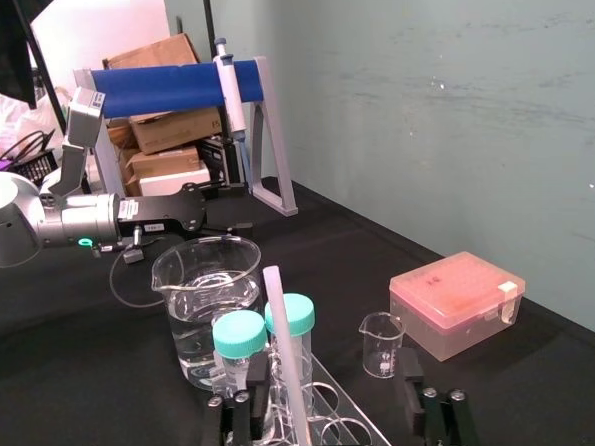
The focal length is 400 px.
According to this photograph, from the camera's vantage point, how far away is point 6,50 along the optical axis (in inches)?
41.59

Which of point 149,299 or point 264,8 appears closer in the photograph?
point 149,299

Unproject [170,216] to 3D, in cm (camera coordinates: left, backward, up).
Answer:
(14.4, -45.1, 0.7)

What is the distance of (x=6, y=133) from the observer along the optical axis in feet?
4.263

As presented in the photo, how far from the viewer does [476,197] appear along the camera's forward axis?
81.3 centimetres

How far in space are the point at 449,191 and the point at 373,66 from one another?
0.370 metres

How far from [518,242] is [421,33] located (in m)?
0.478

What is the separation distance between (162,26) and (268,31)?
4.251 feet

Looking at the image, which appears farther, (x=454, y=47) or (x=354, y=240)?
(x=454, y=47)

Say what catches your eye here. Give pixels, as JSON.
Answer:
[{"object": "rod", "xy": [284, 358]}, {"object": "small empty beaker", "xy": [383, 343]}]

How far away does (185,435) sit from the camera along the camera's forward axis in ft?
1.059

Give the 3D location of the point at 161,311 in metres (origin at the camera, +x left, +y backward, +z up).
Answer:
(0.166, -0.484, -0.108)

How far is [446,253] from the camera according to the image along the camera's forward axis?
928mm

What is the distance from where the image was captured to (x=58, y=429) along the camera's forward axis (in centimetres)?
33.7

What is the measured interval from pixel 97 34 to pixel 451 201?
7.215ft

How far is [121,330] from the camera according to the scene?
45.7 centimetres

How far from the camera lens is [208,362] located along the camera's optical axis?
1.136ft

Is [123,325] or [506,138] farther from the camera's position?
[506,138]
